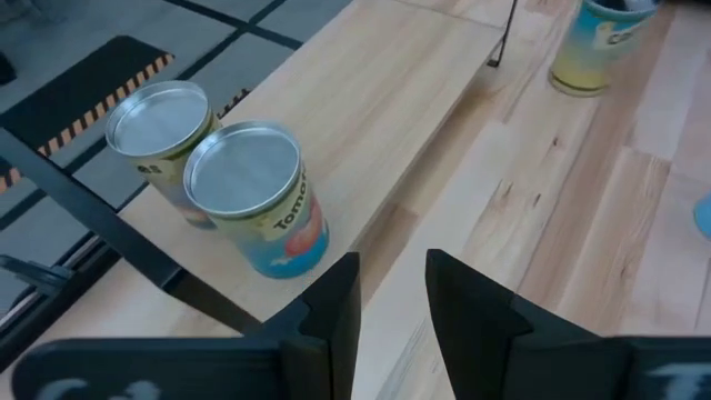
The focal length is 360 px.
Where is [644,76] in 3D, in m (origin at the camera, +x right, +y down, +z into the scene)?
(0.331, -0.148, 0.411)

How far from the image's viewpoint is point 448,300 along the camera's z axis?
3.32 inches

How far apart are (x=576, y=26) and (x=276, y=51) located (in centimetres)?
176.8

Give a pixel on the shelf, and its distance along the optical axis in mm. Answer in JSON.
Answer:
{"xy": [367, 122], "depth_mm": 347}

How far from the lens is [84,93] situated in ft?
6.034

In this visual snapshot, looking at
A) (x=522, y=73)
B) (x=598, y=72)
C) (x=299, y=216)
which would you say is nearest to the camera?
(x=299, y=216)

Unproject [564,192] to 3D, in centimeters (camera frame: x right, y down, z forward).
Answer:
(19.6, -1.1, 34.1)

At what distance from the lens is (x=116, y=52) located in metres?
2.008

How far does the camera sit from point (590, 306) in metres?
0.285

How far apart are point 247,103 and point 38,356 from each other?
1.209 ft

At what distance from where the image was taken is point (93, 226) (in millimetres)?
151

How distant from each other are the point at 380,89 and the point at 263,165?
0.201m

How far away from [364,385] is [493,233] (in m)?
0.170

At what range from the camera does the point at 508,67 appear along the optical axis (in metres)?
0.440

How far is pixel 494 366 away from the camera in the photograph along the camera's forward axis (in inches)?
2.49

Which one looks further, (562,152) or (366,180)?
(562,152)

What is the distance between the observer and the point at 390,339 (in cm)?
28.5
